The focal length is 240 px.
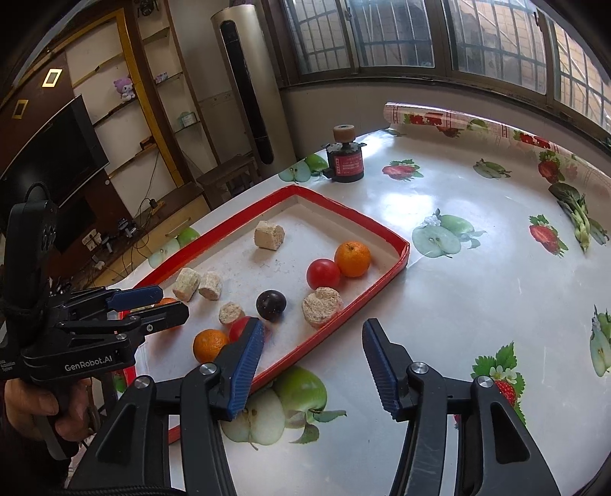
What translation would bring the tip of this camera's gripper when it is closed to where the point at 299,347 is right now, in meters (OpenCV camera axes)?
(-0.009, 0.023, 0.029)

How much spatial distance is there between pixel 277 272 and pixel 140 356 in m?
0.194

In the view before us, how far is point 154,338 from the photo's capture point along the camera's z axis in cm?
21.8

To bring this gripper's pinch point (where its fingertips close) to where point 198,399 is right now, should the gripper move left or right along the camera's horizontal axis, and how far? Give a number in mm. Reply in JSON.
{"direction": "left", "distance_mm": 37}

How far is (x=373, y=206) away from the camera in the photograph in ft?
1.011

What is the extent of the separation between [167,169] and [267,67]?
46.67 inches

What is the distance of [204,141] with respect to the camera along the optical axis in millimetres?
1669

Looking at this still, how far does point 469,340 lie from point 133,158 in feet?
7.173

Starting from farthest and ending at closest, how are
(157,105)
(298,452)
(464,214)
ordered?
(157,105) → (464,214) → (298,452)

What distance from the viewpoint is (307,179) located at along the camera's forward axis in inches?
15.27

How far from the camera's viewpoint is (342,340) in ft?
0.613

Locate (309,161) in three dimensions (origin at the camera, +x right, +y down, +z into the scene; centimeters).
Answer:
(-0.3, -18.3, 39.9)

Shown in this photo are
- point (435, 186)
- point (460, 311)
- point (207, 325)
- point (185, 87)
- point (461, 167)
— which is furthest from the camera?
point (185, 87)

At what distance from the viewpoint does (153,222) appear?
1453 millimetres

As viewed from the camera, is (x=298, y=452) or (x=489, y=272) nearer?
(x=298, y=452)

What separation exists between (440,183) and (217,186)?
1.377m

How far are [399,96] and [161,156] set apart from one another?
6.048 ft

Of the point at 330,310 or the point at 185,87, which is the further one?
the point at 185,87

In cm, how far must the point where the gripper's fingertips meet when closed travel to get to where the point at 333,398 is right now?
7.2

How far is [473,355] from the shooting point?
0.484 ft

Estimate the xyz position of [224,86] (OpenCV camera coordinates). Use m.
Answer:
(-0.771, -1.559, 1.540)

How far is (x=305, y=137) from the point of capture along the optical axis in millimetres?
1900

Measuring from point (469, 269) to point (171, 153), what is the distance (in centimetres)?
208.4

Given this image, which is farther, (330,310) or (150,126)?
(150,126)

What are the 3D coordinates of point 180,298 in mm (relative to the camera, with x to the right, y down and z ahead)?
(-155, 42, 244)

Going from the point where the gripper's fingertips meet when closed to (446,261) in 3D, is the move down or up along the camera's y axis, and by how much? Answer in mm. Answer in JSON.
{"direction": "up", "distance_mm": 38}

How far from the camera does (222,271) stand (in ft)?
0.894
